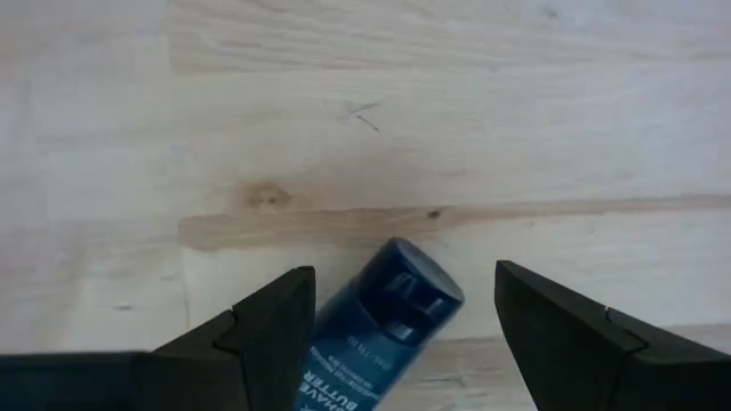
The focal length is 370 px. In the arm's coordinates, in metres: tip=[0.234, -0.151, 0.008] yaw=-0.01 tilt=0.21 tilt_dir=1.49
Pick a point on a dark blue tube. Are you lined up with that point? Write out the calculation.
Dark blue tube: pixel (377, 320)
Spot straight below the gripper: (402, 273)
Offset right in the picture ≈ -0.008 m
Offset up in the picture ≈ -0.010 m
Picture right, in the arm's axes = (cos(yaw), sin(yaw)) = (cos(-0.01), sin(-0.01)) = (1.000, -0.010)
Picture up, in the arm's axes = (-sin(yaw), cos(yaw)) = (0.010, 1.000)
Move = offset right · picture right + offset up · picture up = -0.008 · (1.000, -0.010) + (-0.010) · (0.010, 1.000) = (-0.008, -0.010) m
New position = tip + move = (0.234, -0.151) + (-0.008, -0.010) = (0.226, -0.161) m
Length of the move = √((-0.008)² + (-0.010)²) = 0.013 m
Lined up (within 0.02 m)? 0.013 < 0.02, so yes
